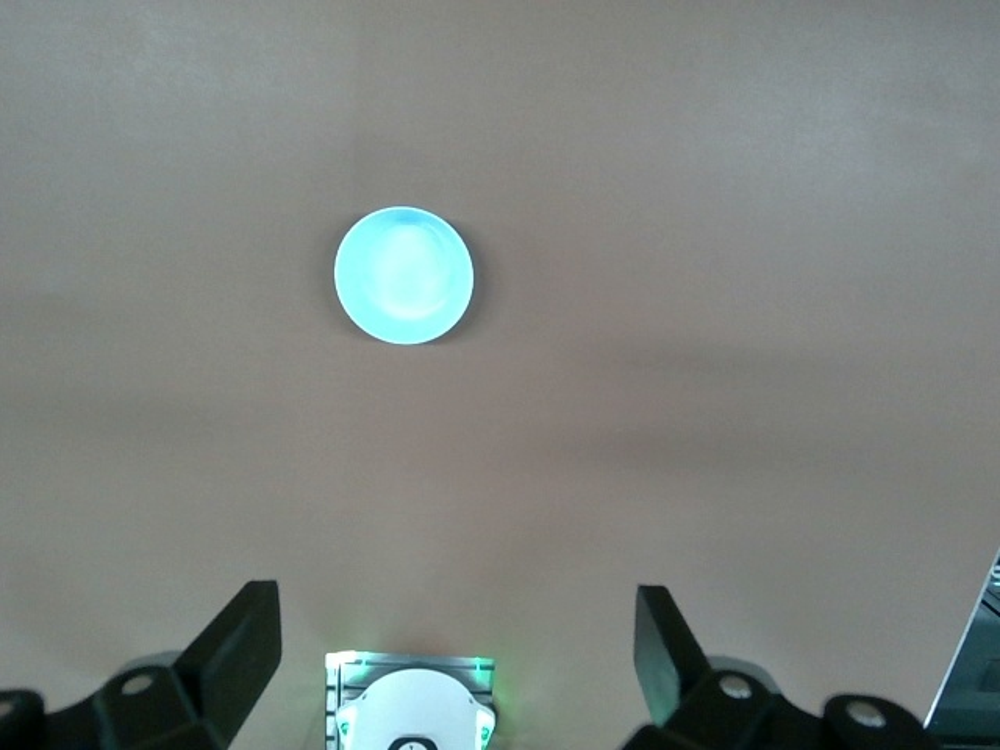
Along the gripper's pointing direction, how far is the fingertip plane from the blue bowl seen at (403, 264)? roughly 41.2 cm
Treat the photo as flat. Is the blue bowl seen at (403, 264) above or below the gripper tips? above
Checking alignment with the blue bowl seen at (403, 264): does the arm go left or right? left
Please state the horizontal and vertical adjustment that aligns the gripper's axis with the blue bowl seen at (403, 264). left: 7.8 cm / up: 11.7 cm
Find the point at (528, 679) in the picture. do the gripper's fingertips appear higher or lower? higher
